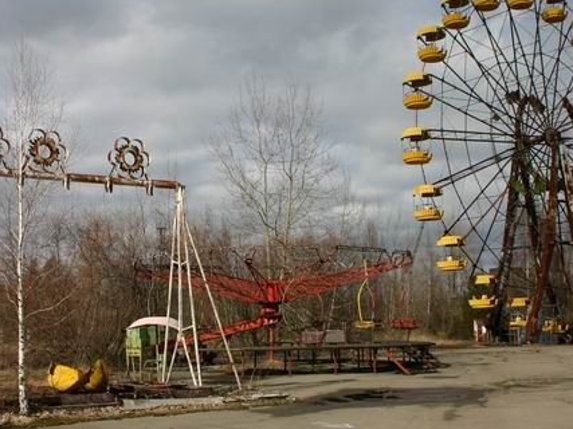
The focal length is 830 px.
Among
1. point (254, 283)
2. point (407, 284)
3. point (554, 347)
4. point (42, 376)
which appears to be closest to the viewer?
point (42, 376)

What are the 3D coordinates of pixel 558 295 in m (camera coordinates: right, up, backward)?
(17.00, -5.11, -53.72)

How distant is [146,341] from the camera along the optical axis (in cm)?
2538

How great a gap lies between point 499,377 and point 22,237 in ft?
51.3

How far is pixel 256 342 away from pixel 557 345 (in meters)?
20.6

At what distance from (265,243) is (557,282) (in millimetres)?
24934

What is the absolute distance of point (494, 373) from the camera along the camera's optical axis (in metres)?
26.5

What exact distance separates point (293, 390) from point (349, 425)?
266 inches

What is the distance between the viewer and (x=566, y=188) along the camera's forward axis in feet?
164

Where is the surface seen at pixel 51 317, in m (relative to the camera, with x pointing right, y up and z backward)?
(-7.19, -3.15, -24.77)

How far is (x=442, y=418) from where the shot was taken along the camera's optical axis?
48.6ft

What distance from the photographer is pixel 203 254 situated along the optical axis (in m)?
35.5

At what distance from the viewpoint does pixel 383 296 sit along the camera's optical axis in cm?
5929

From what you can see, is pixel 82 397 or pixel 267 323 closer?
pixel 82 397

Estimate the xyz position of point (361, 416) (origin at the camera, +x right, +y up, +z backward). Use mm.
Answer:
(1352, -3683, -15239)

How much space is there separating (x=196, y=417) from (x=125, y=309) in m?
13.9

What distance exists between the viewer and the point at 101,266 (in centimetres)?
2917

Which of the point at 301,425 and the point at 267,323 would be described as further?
the point at 267,323

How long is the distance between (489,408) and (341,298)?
95.0ft

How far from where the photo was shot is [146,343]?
25444 millimetres

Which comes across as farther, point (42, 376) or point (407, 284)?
point (407, 284)

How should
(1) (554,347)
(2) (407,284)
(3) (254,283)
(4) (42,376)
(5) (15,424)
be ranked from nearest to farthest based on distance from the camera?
(5) (15,424), (4) (42,376), (3) (254,283), (1) (554,347), (2) (407,284)

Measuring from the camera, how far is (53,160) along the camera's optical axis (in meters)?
15.5
